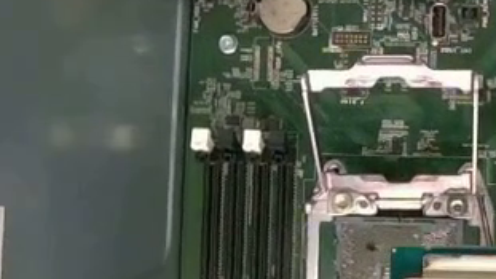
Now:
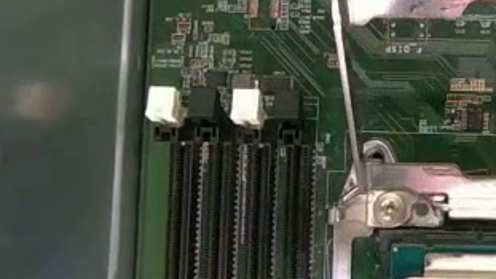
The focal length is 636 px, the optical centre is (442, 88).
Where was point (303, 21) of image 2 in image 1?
[288, 83]
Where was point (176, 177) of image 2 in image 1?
[207, 184]
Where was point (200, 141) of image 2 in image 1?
[223, 161]
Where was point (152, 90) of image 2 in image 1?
[194, 130]
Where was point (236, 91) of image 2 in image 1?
[246, 131]
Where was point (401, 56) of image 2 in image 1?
[350, 106]
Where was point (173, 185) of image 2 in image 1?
[205, 189]
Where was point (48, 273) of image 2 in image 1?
[136, 241]
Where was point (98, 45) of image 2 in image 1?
[160, 102]
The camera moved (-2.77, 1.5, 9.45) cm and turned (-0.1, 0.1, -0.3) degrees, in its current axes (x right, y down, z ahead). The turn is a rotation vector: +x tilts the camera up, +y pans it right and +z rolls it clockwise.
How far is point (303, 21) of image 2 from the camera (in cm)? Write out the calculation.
In image 1: (288, 83)
Lens distortion: small
Without the rotation = (288, 83) rotated by (0.1, -0.1, 0.3) degrees = (287, 81)
Shift in y = 81 - 21 = 60 px
Pixels from centre = 81 - 88 = -7 px
Depth = (focal length * move down - pixels from centre * move ahead) / shift = (636 * 1.5 - (-7) * 9.45) / 60 = (954 - (-66.15)) / 60 = 1020.15 / 60 = 17.0 cm
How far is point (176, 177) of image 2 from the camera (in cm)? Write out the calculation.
In image 1: (207, 184)
Lens distortion: small
Without the rotation = (207, 184) rotated by (0.1, -0.1, 0.3) degrees = (205, 182)
Shift in x = 205 - 176 = 29 px
Pixels from centre = 205 - 442 = -237 px
Depth = (focal length * move right - pixels from centre * move ahead) / shift = (636 * (-2.77) - (-237) * 9.45) / 29 = (-1761.72 - (-2239.65)) / 29 = 477.93 / 29 = 16.5 cm
